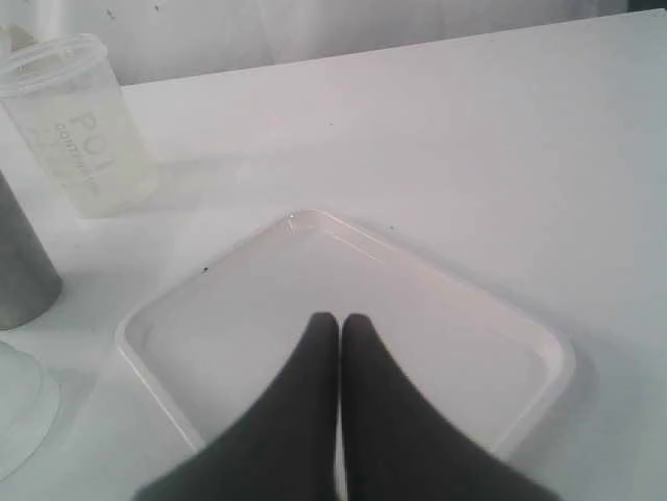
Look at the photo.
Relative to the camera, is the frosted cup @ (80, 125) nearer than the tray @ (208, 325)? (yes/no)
No
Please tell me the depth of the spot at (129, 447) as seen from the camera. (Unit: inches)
About 11.3 inches.
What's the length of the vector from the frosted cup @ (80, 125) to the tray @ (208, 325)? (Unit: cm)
The distance is about 21.7 centimeters.
